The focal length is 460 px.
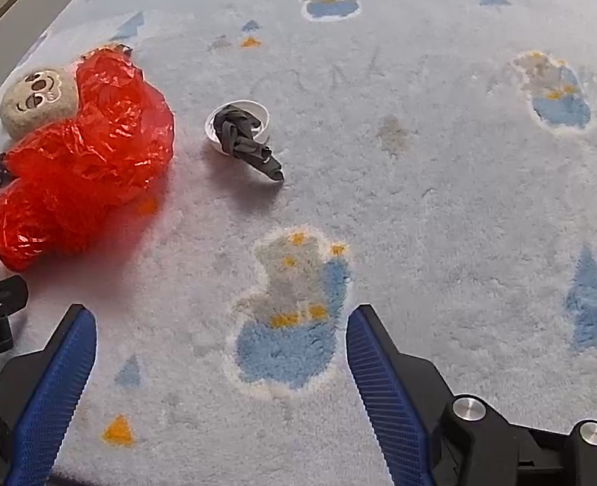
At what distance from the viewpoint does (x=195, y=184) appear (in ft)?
0.877

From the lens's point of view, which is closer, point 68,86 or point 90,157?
point 90,157

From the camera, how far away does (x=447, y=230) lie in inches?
8.92

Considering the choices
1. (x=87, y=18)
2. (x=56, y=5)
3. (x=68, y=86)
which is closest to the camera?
(x=68, y=86)

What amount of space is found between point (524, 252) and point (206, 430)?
0.560 ft

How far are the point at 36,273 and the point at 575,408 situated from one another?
0.294m

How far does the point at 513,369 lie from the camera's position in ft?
0.595

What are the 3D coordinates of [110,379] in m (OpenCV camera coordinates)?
(-0.088, 0.067, 0.202)

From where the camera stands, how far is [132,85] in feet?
0.696

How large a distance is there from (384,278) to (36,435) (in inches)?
6.79

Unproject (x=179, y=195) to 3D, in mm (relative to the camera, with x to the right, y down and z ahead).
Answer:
(-70, -28, 264)

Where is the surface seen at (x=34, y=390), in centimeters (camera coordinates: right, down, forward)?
(-5.0, 3.0, 7.6)

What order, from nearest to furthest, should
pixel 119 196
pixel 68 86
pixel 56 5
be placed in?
pixel 119 196 < pixel 68 86 < pixel 56 5

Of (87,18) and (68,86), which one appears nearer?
(68,86)

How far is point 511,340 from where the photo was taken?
0.189m

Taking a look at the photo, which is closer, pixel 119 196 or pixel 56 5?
pixel 119 196

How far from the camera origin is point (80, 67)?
0.731 feet

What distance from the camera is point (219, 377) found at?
19.9 cm

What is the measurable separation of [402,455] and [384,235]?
0.156 meters

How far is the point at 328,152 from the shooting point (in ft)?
0.876

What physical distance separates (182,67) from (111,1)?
0.221m

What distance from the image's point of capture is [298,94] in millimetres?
301

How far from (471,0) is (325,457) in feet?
1.221
